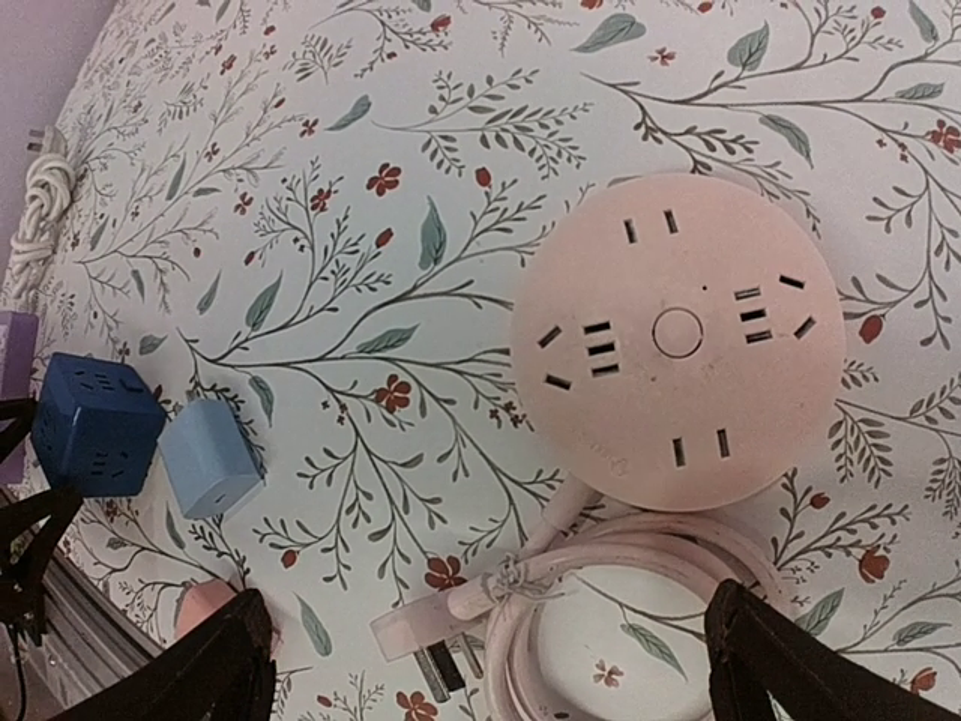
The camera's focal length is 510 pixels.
Prompt: If the cube near (98, 424) were turned to face the round pink power strip, would it be facing to the left or right in the photo?
Response: right

Prompt: Would `dist(the cube near (98, 424)) > dist(the round pink power strip)` evaluate to true, with dist measured from the camera?
Response: yes

Prompt: Does moving the round pink power strip a short way to the left in the image take it farther from the cube near (98, 424)?
Response: no

Prompt: If the two objects were slid sideways until they lined up along the camera's line of sight, which would block the other from view, the round pink power strip or the cube near (98, 424)?
Response: the round pink power strip

Prompt: Sweeping a ruler's edge top-to-bottom across the picture, which object does it meet first, the round pink power strip or the pale blue block near (212, 469)?
Response: the round pink power strip

Prompt: If a printer prints this photo starting from its top edge, which of the round pink power strip or the pale blue block near (212, 469) gets printed first?
Response: the round pink power strip

